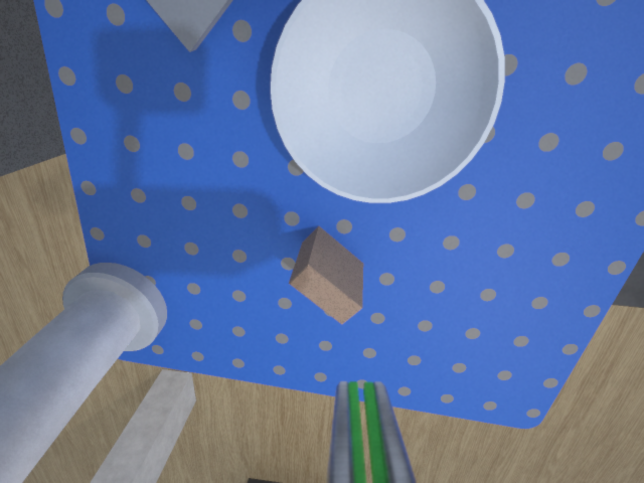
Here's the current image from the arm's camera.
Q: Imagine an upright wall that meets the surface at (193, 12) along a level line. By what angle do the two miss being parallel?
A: 73°
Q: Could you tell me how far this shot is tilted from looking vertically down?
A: 28°
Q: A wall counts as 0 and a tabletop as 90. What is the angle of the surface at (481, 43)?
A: 27°
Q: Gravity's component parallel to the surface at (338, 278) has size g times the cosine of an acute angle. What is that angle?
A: 0°
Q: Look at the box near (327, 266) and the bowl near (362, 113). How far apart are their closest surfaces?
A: 0.045 m
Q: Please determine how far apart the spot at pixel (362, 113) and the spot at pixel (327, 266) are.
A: 0.106 m
